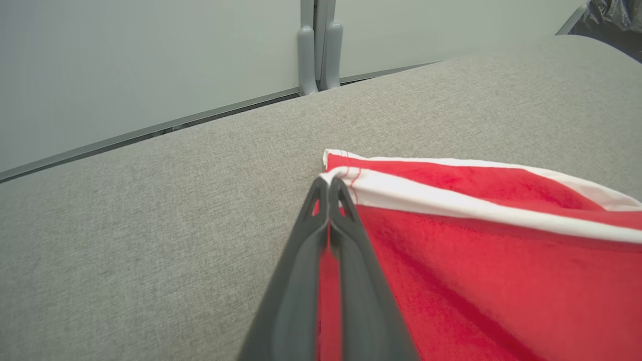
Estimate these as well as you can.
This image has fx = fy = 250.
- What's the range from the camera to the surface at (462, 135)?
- 22.4 centimetres.
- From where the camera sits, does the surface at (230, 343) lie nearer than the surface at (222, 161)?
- Yes.
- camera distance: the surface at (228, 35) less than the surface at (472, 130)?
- No.
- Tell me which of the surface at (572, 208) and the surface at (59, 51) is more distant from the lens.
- The surface at (59, 51).
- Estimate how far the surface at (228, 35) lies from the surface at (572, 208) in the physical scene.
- 55.4 centimetres.
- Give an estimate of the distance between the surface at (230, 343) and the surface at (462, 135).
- 24.0 centimetres.
